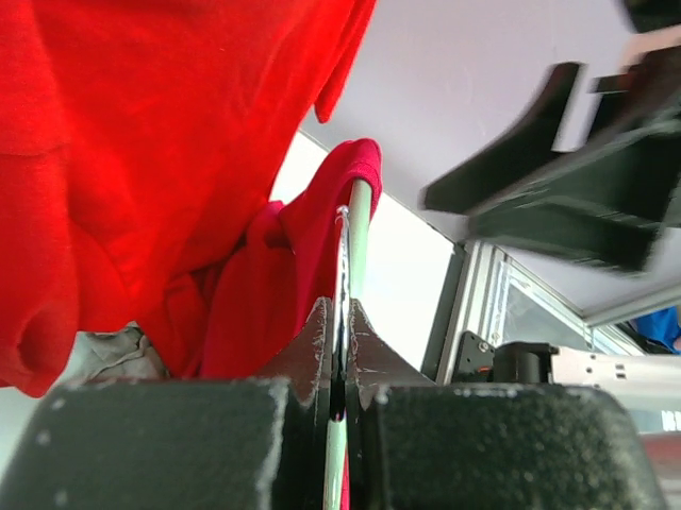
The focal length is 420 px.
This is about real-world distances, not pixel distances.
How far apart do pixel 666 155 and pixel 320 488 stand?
0.194 meters

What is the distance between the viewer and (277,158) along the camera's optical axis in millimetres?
450

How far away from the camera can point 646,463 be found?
3.1 centimetres

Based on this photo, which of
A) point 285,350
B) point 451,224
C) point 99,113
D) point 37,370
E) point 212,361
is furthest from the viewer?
point 451,224

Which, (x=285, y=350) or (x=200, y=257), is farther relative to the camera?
(x=200, y=257)

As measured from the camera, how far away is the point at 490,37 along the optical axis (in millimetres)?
523

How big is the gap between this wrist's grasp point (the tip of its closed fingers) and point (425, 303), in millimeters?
513

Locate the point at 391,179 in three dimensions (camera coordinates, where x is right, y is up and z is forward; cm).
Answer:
(8.2, 13.8, 72.4)

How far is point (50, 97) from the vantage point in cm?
12.3

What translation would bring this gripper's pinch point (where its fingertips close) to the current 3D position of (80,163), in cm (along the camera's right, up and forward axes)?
(-10.6, 5.7, 1.8)

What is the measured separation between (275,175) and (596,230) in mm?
361

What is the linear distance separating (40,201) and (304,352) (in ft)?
0.372

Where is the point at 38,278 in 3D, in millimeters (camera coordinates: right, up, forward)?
(-123, -8, 165)

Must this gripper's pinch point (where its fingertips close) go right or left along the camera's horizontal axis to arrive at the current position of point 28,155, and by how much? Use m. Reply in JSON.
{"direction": "left", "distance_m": 0.096}

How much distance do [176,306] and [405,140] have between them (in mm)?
446

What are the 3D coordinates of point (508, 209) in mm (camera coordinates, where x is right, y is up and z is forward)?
(75, 22, 191)

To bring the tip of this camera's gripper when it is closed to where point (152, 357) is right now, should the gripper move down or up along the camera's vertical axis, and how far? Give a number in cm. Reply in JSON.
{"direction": "down", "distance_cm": 7.6}

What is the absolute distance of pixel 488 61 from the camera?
544 millimetres

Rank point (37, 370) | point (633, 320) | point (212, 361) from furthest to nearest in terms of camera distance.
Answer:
point (633, 320)
point (212, 361)
point (37, 370)

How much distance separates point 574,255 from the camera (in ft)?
0.612

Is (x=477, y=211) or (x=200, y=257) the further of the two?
(x=200, y=257)

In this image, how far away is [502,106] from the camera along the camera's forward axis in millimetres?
578

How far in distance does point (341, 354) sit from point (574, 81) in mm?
234

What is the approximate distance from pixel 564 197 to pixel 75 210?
21.7cm

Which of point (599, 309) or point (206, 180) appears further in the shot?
point (599, 309)

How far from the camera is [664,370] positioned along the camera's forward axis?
421mm

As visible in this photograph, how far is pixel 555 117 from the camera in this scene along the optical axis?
0.787ft
